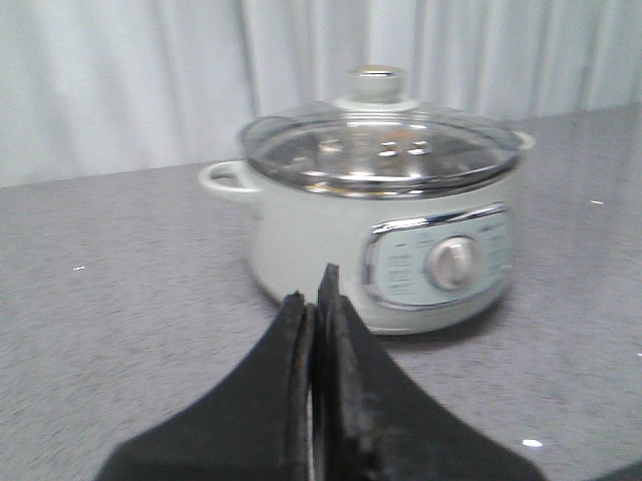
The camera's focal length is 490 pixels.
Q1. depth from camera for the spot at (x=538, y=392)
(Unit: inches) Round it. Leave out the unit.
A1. 14

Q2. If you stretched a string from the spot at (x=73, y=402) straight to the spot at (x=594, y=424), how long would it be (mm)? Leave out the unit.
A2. 350

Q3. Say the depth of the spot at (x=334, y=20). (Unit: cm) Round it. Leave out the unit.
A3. 76

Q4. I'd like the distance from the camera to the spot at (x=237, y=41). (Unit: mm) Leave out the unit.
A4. 729

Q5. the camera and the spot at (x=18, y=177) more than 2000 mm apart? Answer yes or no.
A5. no

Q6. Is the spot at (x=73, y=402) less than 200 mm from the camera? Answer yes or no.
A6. no

